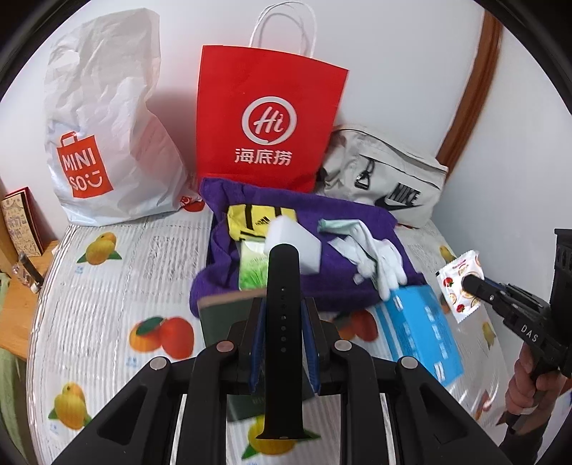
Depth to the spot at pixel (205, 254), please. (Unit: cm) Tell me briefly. Around 30.6 centimeters.
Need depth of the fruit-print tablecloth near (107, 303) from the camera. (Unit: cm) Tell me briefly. Somewhere near 21.5 centimeters.
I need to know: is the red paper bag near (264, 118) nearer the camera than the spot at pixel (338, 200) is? Yep
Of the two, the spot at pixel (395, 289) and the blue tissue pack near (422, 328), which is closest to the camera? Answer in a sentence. The blue tissue pack near (422, 328) is in front.
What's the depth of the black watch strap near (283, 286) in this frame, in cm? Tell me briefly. Looks like 13.2 centimeters.
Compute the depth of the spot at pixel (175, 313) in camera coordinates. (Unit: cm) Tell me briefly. 23.7 centimeters or so.
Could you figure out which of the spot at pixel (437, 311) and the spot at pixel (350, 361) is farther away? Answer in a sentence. My answer is the spot at pixel (437, 311).
